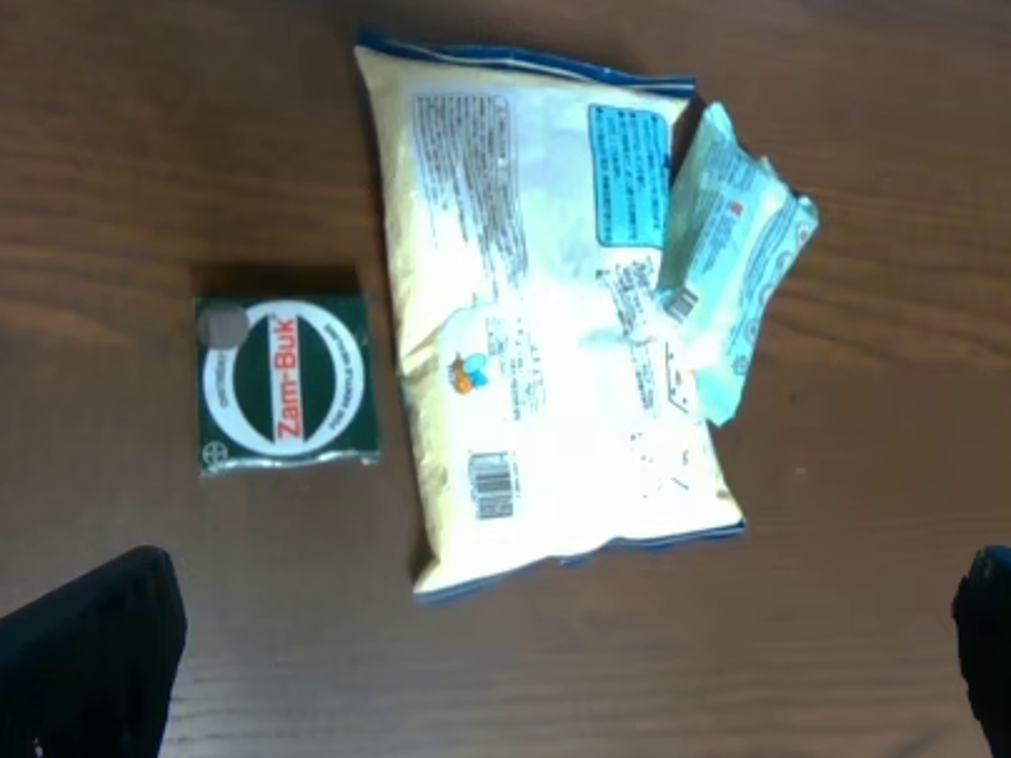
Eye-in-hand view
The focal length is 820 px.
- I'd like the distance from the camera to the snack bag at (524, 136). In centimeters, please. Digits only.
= 29.6
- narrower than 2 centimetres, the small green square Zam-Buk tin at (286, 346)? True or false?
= False.
